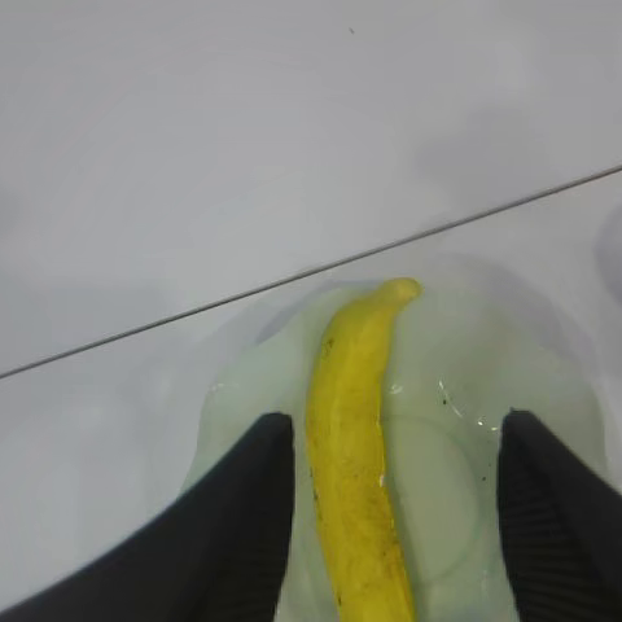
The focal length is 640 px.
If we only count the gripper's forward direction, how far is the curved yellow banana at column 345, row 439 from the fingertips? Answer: Approximately 173mm.
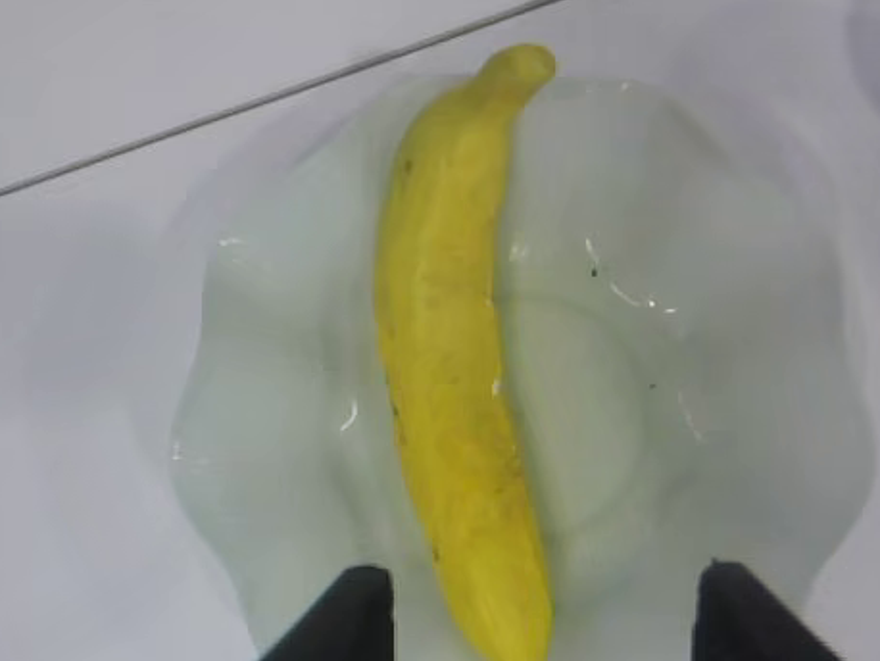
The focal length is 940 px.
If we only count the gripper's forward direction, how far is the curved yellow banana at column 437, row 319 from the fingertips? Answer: Approximately 190mm.
